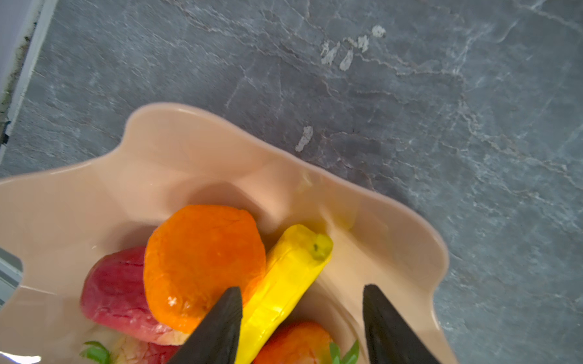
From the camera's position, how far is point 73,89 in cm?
15.0

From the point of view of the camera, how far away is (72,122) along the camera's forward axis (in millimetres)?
156

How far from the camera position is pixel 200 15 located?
0.128 m

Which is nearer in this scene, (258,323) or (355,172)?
(258,323)

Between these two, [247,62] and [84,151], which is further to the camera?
[84,151]

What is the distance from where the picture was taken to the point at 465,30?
114mm

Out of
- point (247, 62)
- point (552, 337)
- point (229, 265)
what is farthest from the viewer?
point (552, 337)

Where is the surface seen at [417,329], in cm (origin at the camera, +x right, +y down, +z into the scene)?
(9.4, 10.3, 16.4)

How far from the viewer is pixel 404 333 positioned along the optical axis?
6.7 centimetres

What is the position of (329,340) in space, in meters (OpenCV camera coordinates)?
(0.025, 0.096, 0.145)

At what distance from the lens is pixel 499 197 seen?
5.29 inches

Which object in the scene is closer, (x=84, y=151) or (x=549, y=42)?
(x=549, y=42)

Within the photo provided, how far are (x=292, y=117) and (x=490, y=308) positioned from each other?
189mm

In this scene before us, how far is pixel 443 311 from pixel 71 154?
29.2 cm

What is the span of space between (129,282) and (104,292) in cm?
1.3

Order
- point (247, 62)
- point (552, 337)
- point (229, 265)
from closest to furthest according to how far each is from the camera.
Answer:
point (229, 265) < point (247, 62) < point (552, 337)

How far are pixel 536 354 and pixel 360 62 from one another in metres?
0.235

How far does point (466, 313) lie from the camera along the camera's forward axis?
0.158m

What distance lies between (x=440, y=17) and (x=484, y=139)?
70 millimetres

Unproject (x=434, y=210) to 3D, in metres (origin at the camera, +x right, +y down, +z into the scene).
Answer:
(0.094, 0.017, 0.141)

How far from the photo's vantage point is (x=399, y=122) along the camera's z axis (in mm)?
130

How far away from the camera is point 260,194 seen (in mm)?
148

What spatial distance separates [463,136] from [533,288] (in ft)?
0.376
